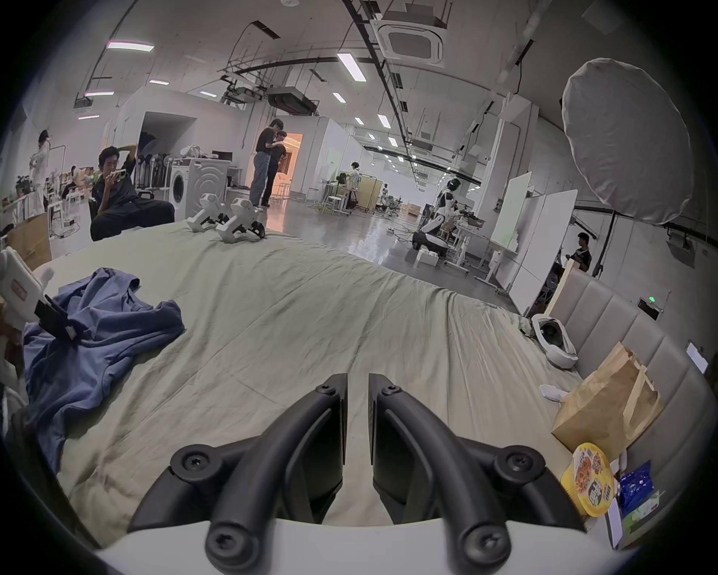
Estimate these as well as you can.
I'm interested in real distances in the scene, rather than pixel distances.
distance between the point at 275,161 and the point at 412,130 ... 5.13 m
the point at 275,161 camera range ... 3.58 m
larger camera distance the point at 265,328 or the point at 394,390 ... The point at 265,328
the point at 412,130 z-depth ... 5.98 m
viewer distance to the point at 420,129 ... 5.87 m
Euclidean the point at 234,145–the point at 394,390 ... 8.33 m
range the point at 265,328 to the point at 389,294 ... 0.43 m
distance camera to the point at 234,145 ... 5.42 m
